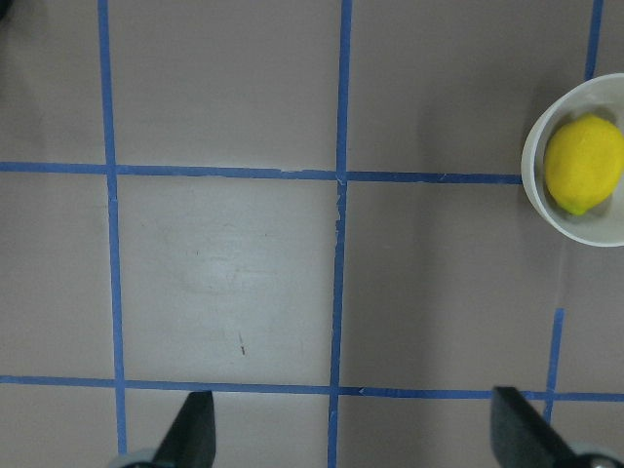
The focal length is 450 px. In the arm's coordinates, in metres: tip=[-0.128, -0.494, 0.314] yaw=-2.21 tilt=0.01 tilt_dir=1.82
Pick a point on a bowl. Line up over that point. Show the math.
Bowl: pixel (599, 228)
Where the gripper would land: (330, 253)
Gap right in the image ≈ 0.259 m
Gap up in the image ≈ 0.025 m
Image right, in the arm's axes = (cos(yaw), sin(yaw)) = (cos(-2.21), sin(-2.21)) = (-0.597, -0.803)
Image up, in the arm's axes = (-sin(yaw), cos(yaw)) = (0.803, -0.597)
Move = gap right * image right + gap up * image up = 0.259 * (-0.597, -0.803) + 0.025 * (0.803, -0.597) = (-0.135, -0.223) m
Target = tip + move = (-0.128, -0.494) + (-0.135, -0.223) = (-0.263, -0.717) m
Length of the move = sqrt((-0.135)^2 + (-0.223)^2) = 0.261 m
Already lined up (within 0.02 m)? 0.261 >= 0.02, so no
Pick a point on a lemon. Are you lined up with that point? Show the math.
Lemon: pixel (583, 160)
Where the gripper would land: (330, 253)
Gap right in the image ≈ 0.226 m
Gap up in the image ≈ 0.090 m
Image right, in the arm's axes = (cos(yaw), sin(yaw)) = (cos(-2.21), sin(-2.21)) = (-0.597, -0.803)
Image up, in the arm's axes = (-sin(yaw), cos(yaw)) = (0.803, -0.597)
Move = gap right * image right + gap up * image up = 0.226 * (-0.597, -0.803) + 0.090 * (0.803, -0.597) = (-0.063, -0.235) m
Target = tip + move = (-0.128, -0.494) + (-0.063, -0.235) = (-0.191, -0.729) m
Length of the move = sqrt((-0.063)^2 + (-0.235)^2) = 0.243 m
Lined up (within 0.02 m)? 0.243 >= 0.02, so no
